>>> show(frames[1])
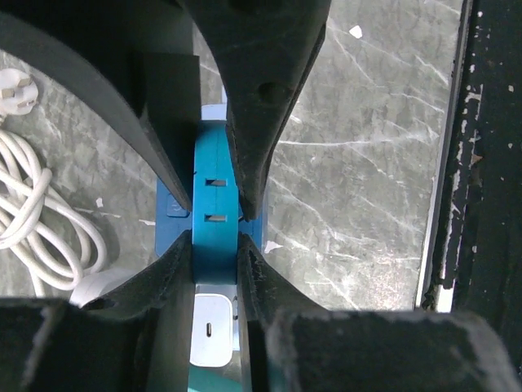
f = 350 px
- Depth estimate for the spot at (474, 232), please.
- 10.4 in
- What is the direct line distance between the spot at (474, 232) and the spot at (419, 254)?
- 1.6 in
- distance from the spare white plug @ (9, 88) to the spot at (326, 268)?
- 10.9 in
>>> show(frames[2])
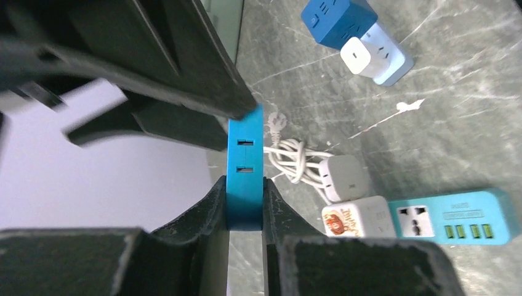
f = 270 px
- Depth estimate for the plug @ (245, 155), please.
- 4.8 in
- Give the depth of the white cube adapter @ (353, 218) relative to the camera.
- 11.3 in
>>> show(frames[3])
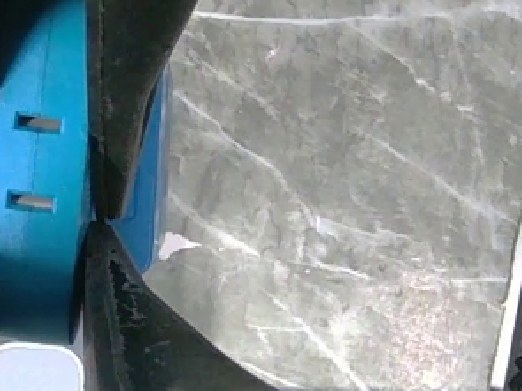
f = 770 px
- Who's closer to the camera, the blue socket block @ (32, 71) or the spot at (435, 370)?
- The blue socket block @ (32, 71)
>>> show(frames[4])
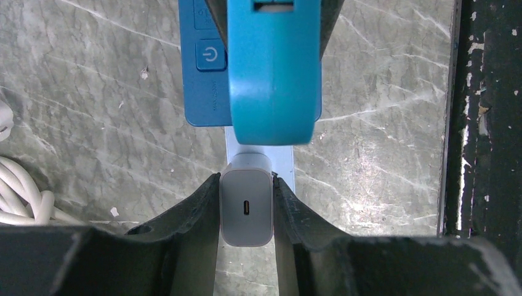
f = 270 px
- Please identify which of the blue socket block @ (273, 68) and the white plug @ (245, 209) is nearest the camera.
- The blue socket block
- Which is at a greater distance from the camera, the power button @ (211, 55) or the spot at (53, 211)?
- The spot at (53, 211)
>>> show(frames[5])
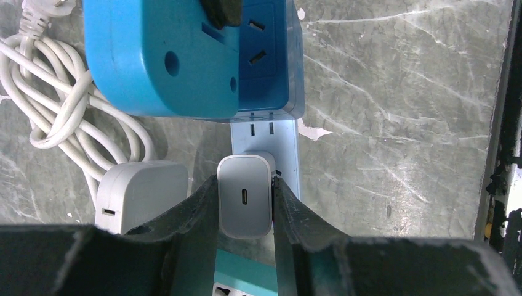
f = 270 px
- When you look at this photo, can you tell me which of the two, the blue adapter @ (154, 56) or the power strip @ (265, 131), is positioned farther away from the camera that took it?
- The power strip
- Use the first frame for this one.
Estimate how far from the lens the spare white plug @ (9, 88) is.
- 9.9 in
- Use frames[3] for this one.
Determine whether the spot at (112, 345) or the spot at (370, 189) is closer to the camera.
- The spot at (112, 345)
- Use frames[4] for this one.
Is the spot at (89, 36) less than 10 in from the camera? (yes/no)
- Yes
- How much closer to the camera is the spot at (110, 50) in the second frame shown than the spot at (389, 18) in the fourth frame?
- 3.0 in
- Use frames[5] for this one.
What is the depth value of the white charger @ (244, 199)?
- 5.2 in
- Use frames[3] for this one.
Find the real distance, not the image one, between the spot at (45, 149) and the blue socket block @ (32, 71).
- 0.5 in
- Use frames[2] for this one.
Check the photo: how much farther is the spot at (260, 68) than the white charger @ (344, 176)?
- 9.8 in
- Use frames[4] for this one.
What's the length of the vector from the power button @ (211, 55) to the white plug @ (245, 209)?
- 2.9 in
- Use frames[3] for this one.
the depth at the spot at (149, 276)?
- 10.6 in
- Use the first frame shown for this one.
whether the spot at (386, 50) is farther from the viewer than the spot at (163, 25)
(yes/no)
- Yes
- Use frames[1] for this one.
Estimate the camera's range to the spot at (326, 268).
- 10.6 in
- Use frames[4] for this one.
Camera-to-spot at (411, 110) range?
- 7.6 in
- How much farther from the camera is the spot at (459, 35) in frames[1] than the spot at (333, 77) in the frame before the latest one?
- 3.1 in
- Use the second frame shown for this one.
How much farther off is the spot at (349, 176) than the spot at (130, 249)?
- 12.0 in
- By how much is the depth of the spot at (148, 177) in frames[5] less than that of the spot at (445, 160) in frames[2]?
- 5.9 in
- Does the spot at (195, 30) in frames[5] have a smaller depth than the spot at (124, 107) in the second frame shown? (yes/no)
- Yes
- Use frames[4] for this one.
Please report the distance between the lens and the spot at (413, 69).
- 7.5 in
